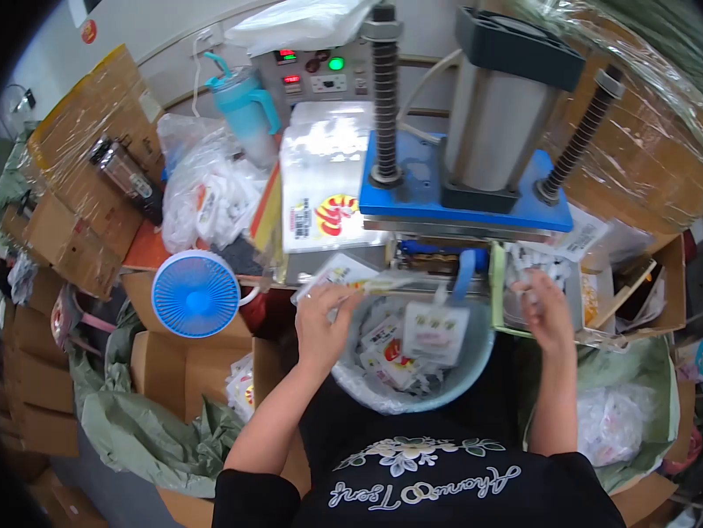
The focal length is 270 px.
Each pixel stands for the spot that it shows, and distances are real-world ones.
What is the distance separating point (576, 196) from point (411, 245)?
28.4cm

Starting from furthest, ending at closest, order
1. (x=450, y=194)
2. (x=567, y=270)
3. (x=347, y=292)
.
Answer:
1. (x=567, y=270)
2. (x=347, y=292)
3. (x=450, y=194)

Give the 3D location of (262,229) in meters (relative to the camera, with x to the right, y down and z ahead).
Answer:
(-0.158, -0.060, 0.458)

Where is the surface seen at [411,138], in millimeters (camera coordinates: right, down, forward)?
(67, -146, 285)

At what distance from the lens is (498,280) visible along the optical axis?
39.6 cm

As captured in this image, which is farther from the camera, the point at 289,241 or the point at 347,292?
the point at 289,241

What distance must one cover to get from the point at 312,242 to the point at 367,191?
238 millimetres

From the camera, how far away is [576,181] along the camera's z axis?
0.876 ft

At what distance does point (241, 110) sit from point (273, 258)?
13.58 inches

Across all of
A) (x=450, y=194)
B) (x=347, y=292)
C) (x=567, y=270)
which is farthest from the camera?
(x=567, y=270)

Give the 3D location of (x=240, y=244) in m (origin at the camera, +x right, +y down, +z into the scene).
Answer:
(-0.233, -0.040, 0.527)

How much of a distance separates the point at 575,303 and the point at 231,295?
0.625m

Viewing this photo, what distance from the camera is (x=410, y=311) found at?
0.465 meters

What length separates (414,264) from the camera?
1.422ft

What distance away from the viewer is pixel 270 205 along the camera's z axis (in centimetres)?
47.8

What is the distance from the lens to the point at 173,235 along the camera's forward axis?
1.721ft

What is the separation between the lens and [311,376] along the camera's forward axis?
12.52 inches

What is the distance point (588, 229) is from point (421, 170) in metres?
0.314

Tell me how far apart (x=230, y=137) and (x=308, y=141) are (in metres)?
0.273

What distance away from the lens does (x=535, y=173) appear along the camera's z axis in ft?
0.803

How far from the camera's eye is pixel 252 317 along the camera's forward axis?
78.6 cm

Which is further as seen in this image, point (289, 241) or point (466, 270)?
point (289, 241)
